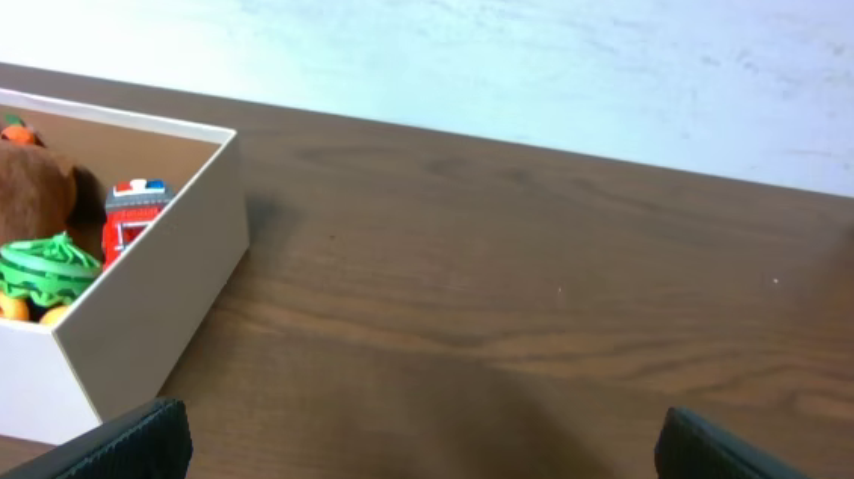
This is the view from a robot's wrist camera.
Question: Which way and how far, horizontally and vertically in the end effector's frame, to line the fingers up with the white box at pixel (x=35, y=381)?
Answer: 6.6 in left, 2.6 in down

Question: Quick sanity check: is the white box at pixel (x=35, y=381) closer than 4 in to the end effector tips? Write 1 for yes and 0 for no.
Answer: 0

